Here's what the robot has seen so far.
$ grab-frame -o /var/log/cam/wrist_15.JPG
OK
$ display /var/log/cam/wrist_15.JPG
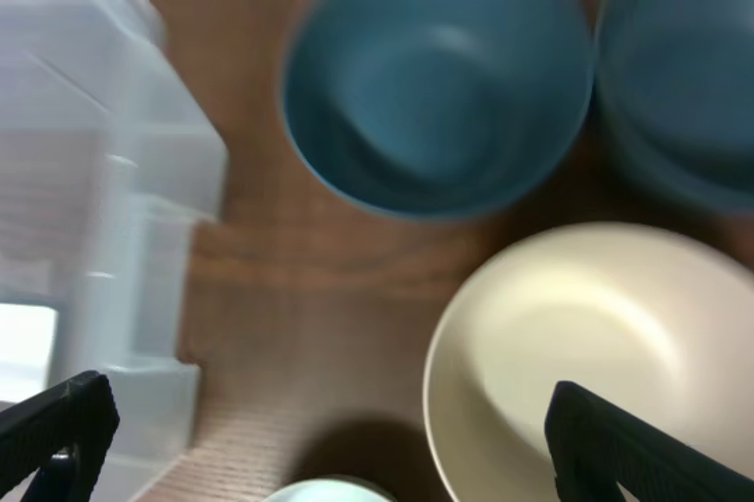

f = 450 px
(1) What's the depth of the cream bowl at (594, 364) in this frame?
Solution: about 0.261 m
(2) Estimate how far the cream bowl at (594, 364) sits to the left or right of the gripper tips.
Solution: right 0.156 m
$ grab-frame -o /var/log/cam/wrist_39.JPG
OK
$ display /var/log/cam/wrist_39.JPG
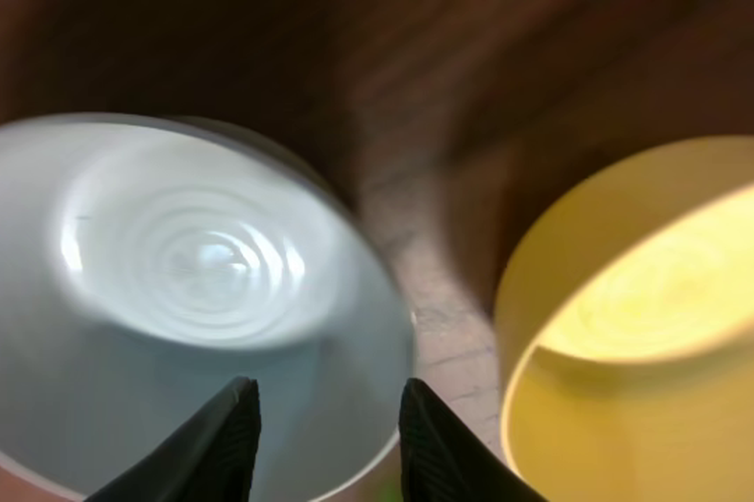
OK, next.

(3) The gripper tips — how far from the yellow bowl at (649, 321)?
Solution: about 0.119 m
